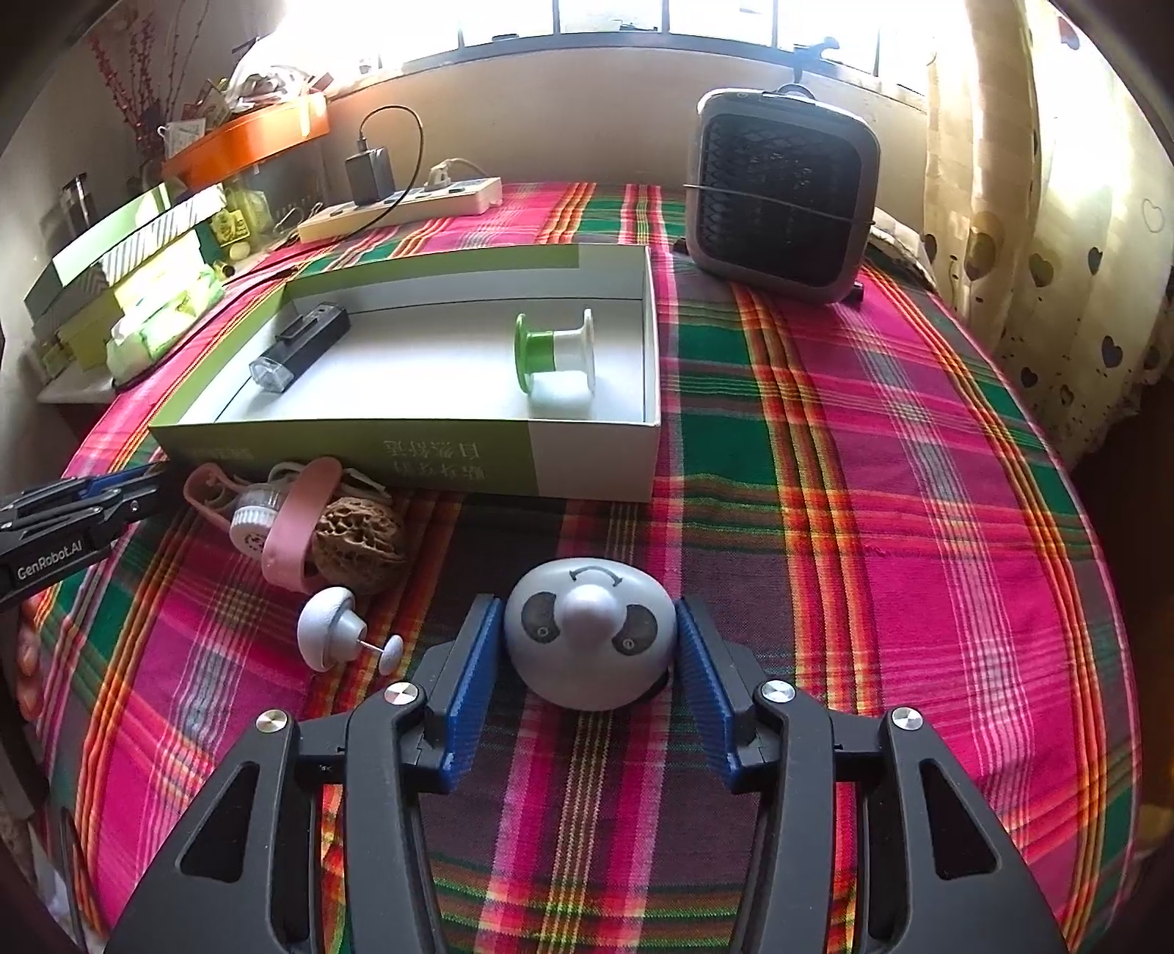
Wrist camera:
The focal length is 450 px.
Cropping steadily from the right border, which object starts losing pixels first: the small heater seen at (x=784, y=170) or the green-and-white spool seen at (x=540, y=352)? the small heater
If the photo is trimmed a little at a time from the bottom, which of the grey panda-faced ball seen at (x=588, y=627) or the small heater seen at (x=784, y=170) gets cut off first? the grey panda-faced ball
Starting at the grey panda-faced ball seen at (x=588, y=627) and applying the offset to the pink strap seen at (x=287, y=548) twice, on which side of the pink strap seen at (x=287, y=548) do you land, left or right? left
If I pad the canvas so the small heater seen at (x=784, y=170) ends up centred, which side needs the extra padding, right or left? right
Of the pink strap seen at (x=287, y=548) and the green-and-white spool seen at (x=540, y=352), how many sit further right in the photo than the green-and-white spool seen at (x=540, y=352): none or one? none
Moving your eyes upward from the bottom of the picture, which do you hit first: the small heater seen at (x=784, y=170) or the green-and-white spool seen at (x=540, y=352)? the green-and-white spool
